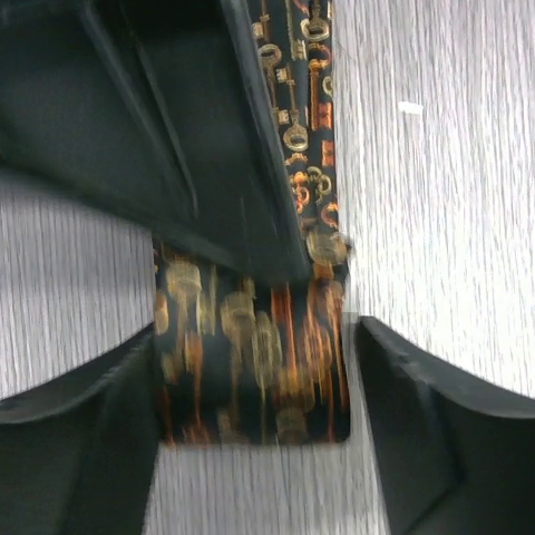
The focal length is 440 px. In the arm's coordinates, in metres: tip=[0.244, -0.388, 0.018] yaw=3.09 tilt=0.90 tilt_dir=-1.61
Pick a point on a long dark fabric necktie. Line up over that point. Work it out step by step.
Long dark fabric necktie: pixel (247, 357)
Spot straight below the gripper: (270, 323)
Offset right in the picture ≈ -0.006 m
Offset up in the picture ≈ -0.005 m
Picture right, in the arm's axes = (cos(yaw), sin(yaw)) = (cos(3.09), sin(3.09)) = (-0.999, 0.052)
Picture up, in the arm's axes = (-sin(yaw), cos(yaw)) = (-0.052, -0.999)
Move = offset right · picture right + offset up · picture up = -0.006 · (-0.999, 0.052) + (-0.005) · (-0.052, -0.999) = (0.006, 0.005) m
New position = tip + move = (0.244, -0.388) + (0.006, 0.005) = (0.250, -0.383) m
Distance to move = √(0.006² + 0.005²) = 0.008 m
Already lined up (within 0.02 m)? 0.008 < 0.02, so yes
